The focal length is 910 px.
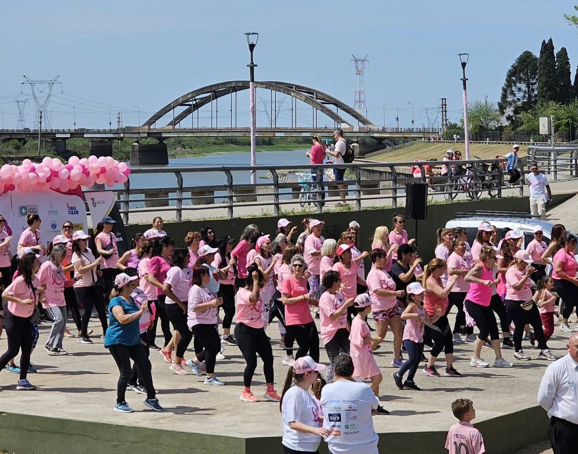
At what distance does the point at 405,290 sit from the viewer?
42.4 feet

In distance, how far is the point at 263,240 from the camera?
12.9 m

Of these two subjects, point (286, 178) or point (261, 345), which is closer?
point (261, 345)

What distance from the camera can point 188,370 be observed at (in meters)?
11.6

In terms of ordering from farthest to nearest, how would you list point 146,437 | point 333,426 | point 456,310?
point 456,310
point 146,437
point 333,426

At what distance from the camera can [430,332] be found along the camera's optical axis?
37.4 feet

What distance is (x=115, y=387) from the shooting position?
414 inches

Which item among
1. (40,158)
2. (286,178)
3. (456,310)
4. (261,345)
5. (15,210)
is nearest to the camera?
(261,345)

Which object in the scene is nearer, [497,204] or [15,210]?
[15,210]

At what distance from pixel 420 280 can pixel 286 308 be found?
319cm

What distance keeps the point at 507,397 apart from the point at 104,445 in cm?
482

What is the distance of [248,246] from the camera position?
1365 cm

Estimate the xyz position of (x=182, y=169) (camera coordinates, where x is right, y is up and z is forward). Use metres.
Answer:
(-2.06, 1.12, 17.47)

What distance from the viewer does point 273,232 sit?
20.3 meters

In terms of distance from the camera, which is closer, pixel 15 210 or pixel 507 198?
pixel 15 210

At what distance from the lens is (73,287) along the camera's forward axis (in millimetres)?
13258

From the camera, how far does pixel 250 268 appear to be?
10.1 metres

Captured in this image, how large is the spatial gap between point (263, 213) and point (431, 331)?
9.83 metres

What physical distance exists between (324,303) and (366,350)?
769mm

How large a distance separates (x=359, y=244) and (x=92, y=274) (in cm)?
983

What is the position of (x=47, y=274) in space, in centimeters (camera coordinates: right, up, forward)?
(-306, -60, 1148)

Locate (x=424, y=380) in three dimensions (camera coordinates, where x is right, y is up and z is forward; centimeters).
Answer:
(172, -195, 1149)

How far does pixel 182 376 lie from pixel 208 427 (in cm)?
300
